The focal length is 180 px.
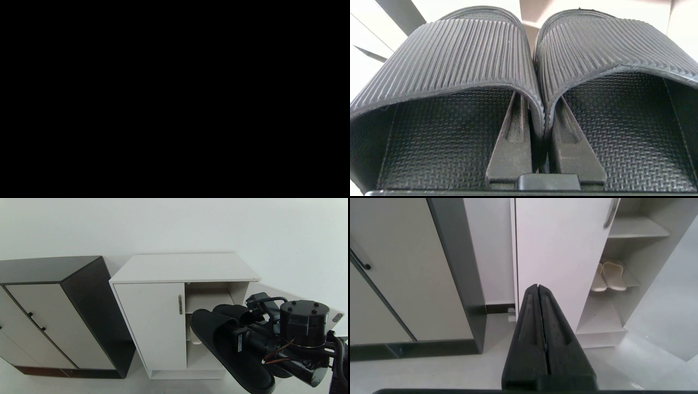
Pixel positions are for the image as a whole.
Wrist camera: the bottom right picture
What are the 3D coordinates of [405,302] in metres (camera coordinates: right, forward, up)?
(-0.387, 0.592, -0.014)

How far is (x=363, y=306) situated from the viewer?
60.0 cm

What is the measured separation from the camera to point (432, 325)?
679mm

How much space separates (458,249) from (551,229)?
0.961 ft

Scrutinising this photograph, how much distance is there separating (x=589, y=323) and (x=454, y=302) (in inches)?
23.20

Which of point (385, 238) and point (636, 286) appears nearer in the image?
point (385, 238)

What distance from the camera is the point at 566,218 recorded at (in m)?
0.42

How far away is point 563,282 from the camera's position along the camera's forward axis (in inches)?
22.33

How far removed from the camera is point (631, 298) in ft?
2.44

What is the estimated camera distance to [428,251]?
462 millimetres

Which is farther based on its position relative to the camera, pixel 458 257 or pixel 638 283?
pixel 638 283

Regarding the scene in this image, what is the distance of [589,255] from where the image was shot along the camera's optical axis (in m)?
0.50

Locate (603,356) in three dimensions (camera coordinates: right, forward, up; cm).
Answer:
(39.3, 86.4, -28.0)

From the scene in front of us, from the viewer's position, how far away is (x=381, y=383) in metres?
0.78

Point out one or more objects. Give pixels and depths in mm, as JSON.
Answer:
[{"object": "closed door", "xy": [557, 247], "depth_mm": 475}]

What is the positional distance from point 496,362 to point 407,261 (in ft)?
1.87

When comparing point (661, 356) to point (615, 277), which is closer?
point (615, 277)

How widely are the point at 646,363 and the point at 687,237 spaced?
602mm
